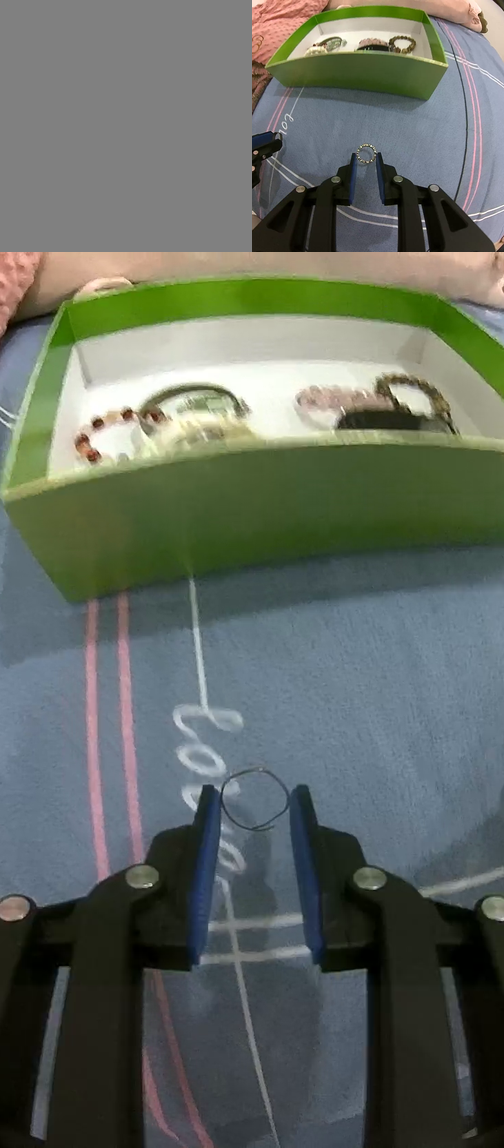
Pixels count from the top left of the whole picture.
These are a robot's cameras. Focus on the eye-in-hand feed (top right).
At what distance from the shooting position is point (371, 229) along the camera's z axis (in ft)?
0.369

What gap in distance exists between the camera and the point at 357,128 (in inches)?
6.17

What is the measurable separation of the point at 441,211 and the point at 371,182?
99 mm

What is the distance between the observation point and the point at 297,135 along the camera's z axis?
15.7cm

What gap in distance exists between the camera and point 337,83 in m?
0.166

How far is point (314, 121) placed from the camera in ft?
0.533

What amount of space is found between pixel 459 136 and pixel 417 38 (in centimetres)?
22.8

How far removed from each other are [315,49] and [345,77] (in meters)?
0.099

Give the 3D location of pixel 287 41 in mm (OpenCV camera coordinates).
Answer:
(-181, -178, 146)

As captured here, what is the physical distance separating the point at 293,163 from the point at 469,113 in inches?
11.65

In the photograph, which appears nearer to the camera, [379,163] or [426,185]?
[379,163]

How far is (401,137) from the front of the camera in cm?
15.1

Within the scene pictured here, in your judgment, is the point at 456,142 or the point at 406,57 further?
the point at 456,142

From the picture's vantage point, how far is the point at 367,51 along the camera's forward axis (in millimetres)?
104

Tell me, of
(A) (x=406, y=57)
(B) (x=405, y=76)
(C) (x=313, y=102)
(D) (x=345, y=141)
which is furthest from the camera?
(C) (x=313, y=102)

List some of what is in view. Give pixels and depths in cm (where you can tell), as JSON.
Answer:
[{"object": "blue bedspread", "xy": [389, 124], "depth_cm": 15.7}, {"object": "studded silver ring", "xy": [366, 154]}]

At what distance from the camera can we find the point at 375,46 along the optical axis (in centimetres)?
18.7

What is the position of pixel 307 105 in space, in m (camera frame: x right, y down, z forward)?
(-0.117, -0.035, 0.172)
